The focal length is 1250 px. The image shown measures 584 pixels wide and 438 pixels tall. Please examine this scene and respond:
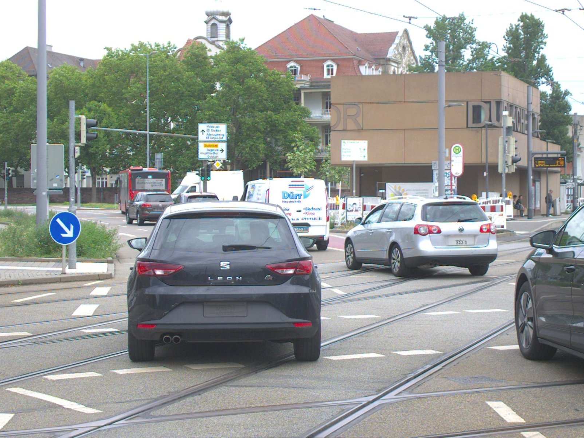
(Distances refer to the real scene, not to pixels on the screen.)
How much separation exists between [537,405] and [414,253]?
44.8ft

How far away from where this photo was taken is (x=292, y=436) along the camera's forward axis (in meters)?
7.91

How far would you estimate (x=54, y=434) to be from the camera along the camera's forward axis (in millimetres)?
7908

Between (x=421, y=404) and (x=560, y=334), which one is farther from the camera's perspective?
(x=560, y=334)

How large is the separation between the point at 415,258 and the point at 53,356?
1193 centimetres

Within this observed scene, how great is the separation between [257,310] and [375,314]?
5388 mm

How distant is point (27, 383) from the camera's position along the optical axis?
996 centimetres

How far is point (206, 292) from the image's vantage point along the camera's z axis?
33.4 ft

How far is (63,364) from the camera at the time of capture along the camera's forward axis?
1105 cm

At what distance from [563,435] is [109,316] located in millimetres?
8415

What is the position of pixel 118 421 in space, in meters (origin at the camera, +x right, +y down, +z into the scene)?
(-1.17, 1.36, 8.43)

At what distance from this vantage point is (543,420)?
8.49 metres

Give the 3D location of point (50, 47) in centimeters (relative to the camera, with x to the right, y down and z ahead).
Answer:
(-631, -445, 3257)

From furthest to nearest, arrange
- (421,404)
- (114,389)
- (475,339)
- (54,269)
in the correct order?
1. (54,269)
2. (475,339)
3. (114,389)
4. (421,404)

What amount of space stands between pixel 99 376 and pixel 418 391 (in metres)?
2.65

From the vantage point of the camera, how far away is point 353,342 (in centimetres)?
1287

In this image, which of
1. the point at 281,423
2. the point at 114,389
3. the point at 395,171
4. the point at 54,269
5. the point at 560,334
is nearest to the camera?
the point at 281,423

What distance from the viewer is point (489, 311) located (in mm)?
16046

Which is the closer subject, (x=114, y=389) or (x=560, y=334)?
(x=114, y=389)

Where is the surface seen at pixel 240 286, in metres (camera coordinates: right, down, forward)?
(-0.42, 0.55, 10.24)

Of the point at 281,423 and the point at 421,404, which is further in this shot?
the point at 421,404

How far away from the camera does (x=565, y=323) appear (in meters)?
10.4

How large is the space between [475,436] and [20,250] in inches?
911
